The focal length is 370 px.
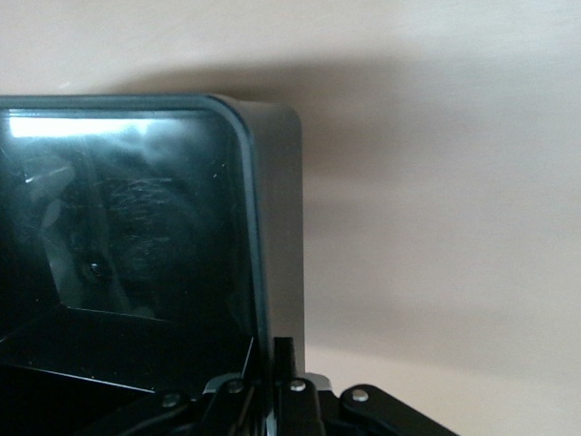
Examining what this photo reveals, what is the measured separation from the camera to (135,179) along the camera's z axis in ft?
0.79

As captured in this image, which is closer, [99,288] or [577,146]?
[577,146]

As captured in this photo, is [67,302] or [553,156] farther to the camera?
[67,302]

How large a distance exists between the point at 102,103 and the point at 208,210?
11.2 centimetres

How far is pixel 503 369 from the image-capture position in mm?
320

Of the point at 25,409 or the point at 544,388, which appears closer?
the point at 25,409

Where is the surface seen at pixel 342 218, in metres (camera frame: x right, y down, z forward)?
(0.044, 0.000, 0.309)

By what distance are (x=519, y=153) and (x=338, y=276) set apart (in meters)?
0.17

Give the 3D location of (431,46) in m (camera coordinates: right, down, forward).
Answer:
(0.093, -0.113, 0.241)

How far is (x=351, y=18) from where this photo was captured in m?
0.25

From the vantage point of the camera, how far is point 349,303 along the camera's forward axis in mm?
342

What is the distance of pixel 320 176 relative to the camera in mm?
300

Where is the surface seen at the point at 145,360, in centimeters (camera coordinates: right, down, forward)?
(-10.3, 10.1, 26.0)

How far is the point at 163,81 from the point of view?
1.015ft

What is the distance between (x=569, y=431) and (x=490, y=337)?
121mm

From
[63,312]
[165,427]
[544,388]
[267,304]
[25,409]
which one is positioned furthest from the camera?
[544,388]

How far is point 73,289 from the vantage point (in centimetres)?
28.5

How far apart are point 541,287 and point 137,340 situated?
311 mm

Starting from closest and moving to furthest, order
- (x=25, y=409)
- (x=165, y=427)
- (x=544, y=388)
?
1. (x=165, y=427)
2. (x=25, y=409)
3. (x=544, y=388)

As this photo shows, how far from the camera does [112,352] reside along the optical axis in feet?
0.87

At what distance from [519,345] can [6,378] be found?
39.4 centimetres

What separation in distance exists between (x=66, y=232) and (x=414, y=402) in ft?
1.15

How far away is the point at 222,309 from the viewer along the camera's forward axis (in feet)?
0.85
